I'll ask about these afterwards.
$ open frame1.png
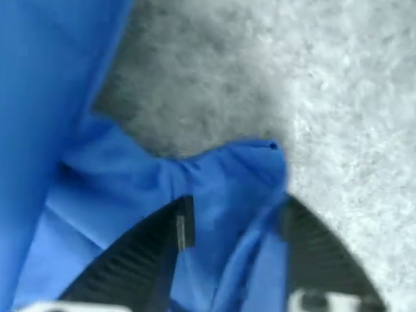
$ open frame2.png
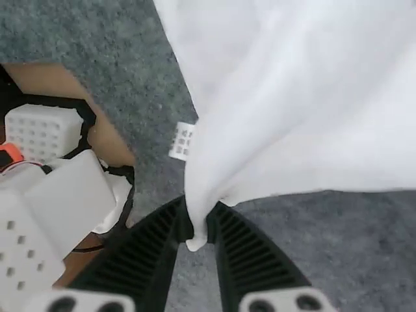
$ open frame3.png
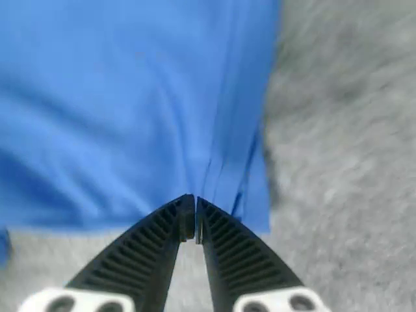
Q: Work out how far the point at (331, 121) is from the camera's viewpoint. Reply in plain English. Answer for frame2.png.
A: The distance from the camera to the point at (331, 121) comes out to 0.122 m.
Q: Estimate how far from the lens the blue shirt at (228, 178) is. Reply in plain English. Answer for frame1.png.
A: Seen from the camera, the blue shirt at (228, 178) lies at a depth of 0.126 m.
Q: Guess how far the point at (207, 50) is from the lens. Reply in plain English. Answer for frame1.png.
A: Seen from the camera, the point at (207, 50) lies at a depth of 0.115 m.
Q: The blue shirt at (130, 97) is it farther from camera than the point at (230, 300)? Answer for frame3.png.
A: Yes
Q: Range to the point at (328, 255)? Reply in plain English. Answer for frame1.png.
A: As far as I can tell, the point at (328, 255) is 0.096 m from the camera.
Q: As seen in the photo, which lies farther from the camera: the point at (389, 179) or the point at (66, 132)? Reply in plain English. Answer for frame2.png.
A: When the point at (389, 179) and the point at (66, 132) are compared by camera distance, the farther is the point at (66, 132).
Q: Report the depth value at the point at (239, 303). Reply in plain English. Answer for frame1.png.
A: The estimated depth of the point at (239, 303) from the camera is 0.138 m.
